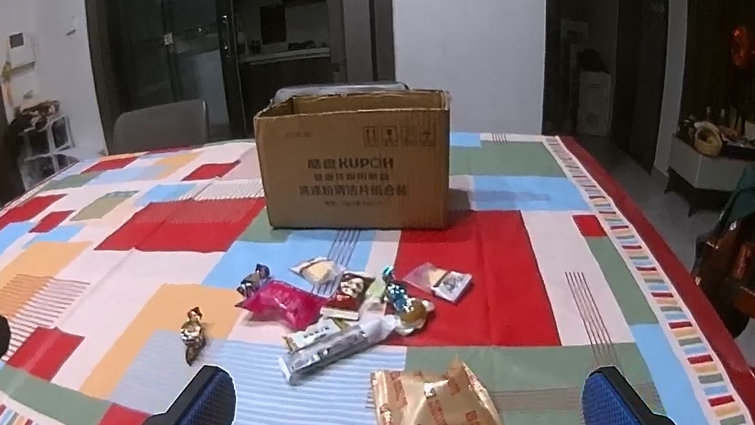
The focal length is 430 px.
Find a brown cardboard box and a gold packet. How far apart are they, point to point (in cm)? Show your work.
Brown cardboard box: pixel (354, 160), depth ~ 48.9 cm
Gold packet: pixel (423, 412), depth ~ 25.5 cm
Gap across the image ~ 21.5 cm
Depth gap = 48.9 - 25.5 = 23.4 cm
Total distance = sqrt(gap across the image**2 + depth gap**2) = sqrt(21.5**2 + 23.4**2) = 31.8 cm
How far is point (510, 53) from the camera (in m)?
1.518
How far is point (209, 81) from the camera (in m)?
1.781
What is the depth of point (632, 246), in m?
0.477
